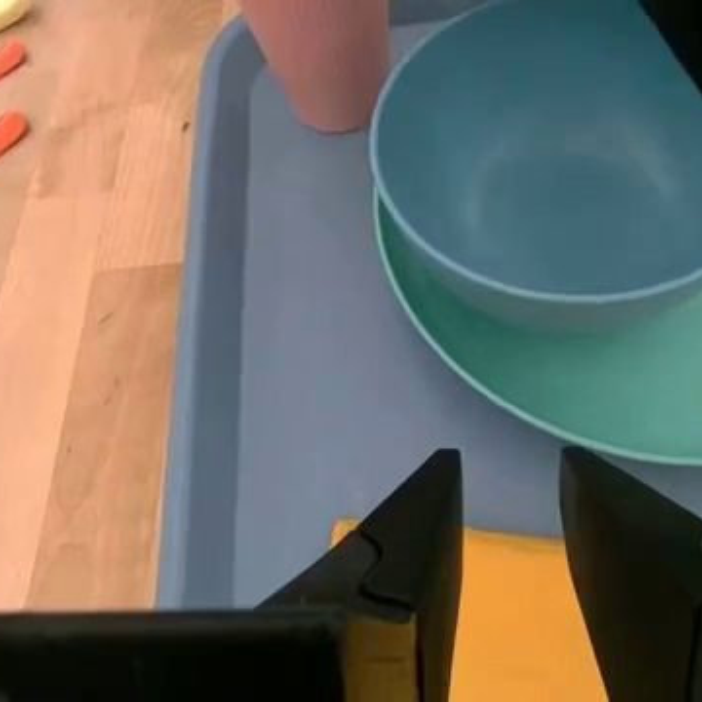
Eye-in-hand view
Relative to the pink cup, is a rightward gripper move in the camera view a move toward or away from it? -> away from
Sweeping sideways from the photo's centre, which direction gets you to the edge without ever passing the blue tray at (233,371), right or left? -> right
Which direction, right or left, would you tug the blue tray at (233,371) to get it farther from the middle of the image? -> left
